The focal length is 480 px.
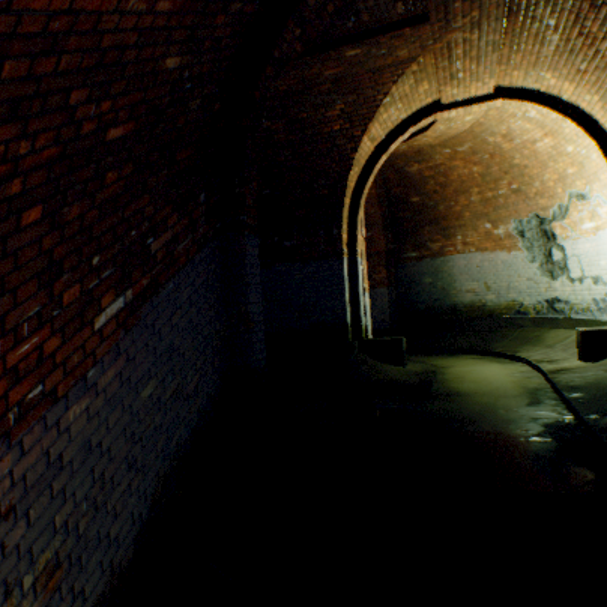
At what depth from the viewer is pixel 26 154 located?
213cm

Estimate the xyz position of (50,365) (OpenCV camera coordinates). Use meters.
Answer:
(-1.36, 0.34, 2.45)

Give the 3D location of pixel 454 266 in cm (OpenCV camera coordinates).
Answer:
(386, -92, 1299)

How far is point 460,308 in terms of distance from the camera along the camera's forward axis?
13.0m

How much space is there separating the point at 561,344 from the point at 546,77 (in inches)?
194

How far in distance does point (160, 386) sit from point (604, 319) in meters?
9.02

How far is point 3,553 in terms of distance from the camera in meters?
2.13

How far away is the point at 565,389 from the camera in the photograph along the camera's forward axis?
6617mm

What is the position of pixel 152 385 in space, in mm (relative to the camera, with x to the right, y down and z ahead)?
(-1087, 590, 3321)

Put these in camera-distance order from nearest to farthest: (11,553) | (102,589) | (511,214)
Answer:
(11,553) < (102,589) < (511,214)

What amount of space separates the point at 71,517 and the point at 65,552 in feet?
0.57

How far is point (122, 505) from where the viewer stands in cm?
294

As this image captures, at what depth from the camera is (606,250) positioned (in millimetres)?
9197

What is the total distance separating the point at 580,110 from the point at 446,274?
5575 millimetres

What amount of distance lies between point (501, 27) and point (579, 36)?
928mm

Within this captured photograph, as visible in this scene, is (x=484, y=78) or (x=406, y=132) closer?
(x=484, y=78)

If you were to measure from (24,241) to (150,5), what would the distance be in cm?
141

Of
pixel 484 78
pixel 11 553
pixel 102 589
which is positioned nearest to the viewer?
pixel 11 553

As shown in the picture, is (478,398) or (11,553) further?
(478,398)

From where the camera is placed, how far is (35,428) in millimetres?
2342

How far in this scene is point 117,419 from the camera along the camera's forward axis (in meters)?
2.95

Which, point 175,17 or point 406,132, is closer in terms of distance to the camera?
point 175,17

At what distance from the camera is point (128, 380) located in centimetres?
307
